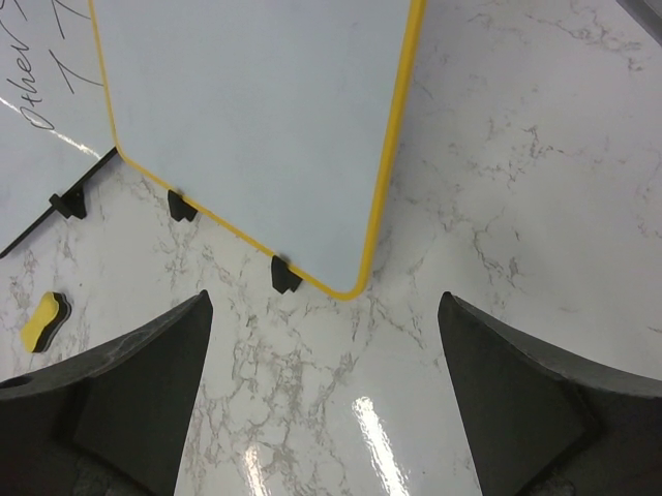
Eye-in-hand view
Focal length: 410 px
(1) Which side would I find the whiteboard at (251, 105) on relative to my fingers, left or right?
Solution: left
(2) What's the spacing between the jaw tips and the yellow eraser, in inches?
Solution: 17.6 in
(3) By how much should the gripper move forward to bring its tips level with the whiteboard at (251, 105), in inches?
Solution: 6.9 in
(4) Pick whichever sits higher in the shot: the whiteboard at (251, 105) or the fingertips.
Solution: the whiteboard at (251, 105)
